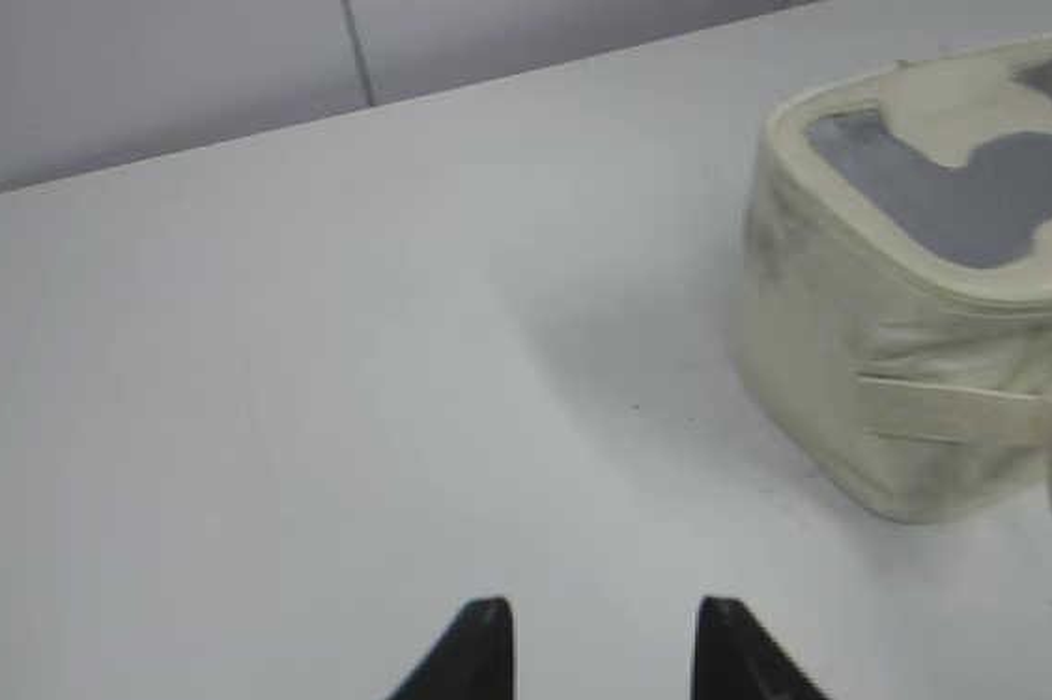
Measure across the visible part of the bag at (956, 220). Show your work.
Physical size ~ 20.5 cm
Edges: (956, 56), (956, 514)
Size in pixels = 514 - 56 = 458 px
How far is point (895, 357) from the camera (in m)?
0.366
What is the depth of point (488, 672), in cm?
9.7
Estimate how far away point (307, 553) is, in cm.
43.2
